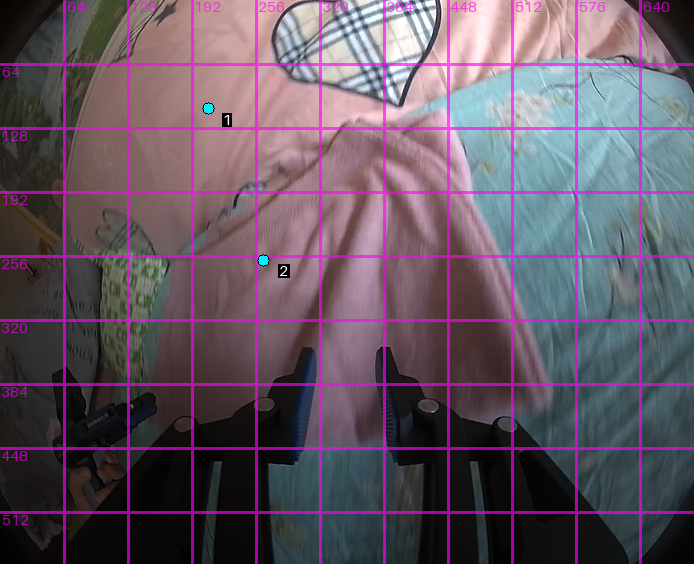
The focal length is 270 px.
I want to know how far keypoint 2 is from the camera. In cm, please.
25.9 centimeters.
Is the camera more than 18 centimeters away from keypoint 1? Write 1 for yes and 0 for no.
1
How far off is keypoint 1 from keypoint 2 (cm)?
20.7 centimeters.
